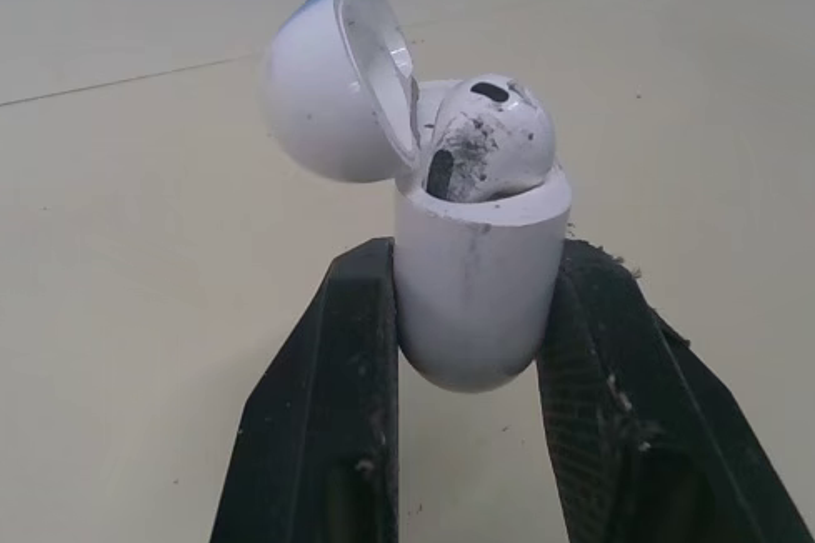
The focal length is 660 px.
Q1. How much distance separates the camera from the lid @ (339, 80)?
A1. around 6.6 cm

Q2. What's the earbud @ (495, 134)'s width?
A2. around 1.3 cm

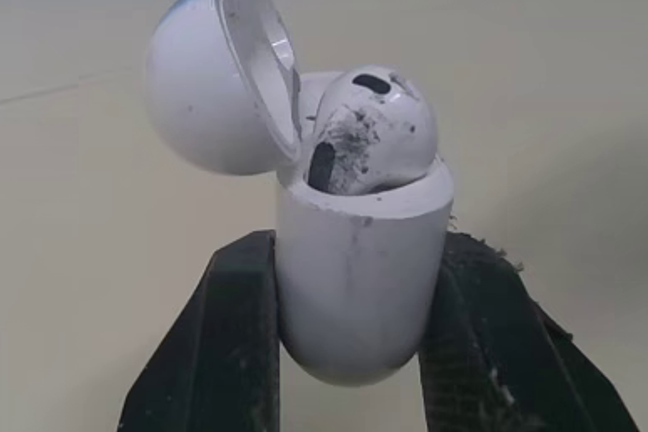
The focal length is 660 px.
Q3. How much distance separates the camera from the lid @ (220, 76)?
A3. around 6.6 cm

